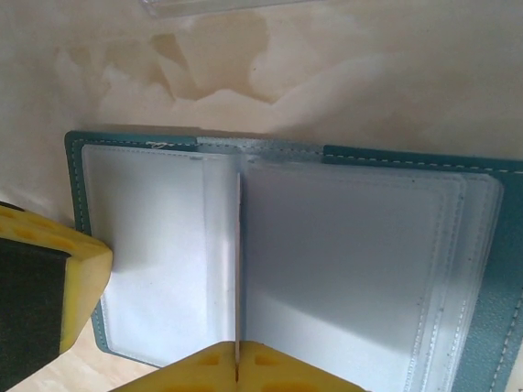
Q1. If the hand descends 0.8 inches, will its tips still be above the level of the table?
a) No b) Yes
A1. b

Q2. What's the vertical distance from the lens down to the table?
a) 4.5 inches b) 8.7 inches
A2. a

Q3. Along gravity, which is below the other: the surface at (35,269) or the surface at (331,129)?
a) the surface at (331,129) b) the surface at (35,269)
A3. a

